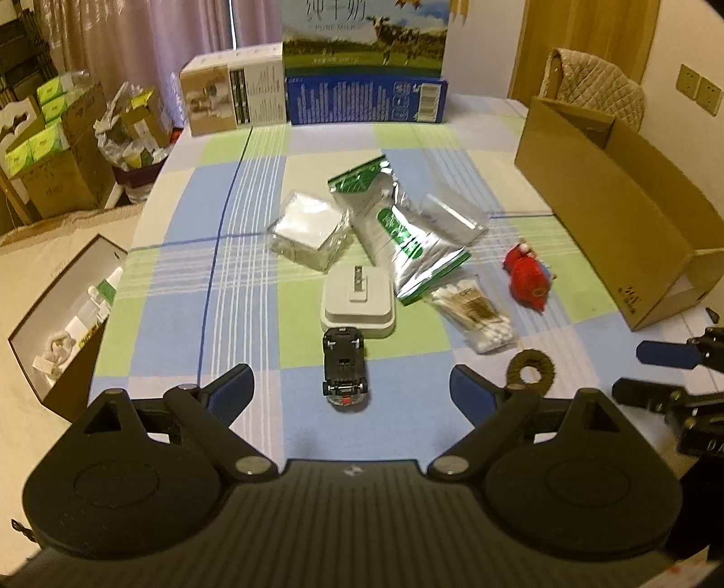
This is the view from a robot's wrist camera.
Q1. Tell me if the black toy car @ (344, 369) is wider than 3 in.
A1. no

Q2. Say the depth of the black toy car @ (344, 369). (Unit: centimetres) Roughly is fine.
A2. around 25 cm

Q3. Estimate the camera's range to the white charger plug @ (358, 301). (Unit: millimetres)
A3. around 280 mm

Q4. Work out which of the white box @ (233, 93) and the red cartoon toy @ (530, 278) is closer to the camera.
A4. the red cartoon toy

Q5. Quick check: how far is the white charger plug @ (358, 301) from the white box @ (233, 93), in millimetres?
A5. around 448 mm

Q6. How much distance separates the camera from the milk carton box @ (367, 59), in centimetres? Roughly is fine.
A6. around 46 cm

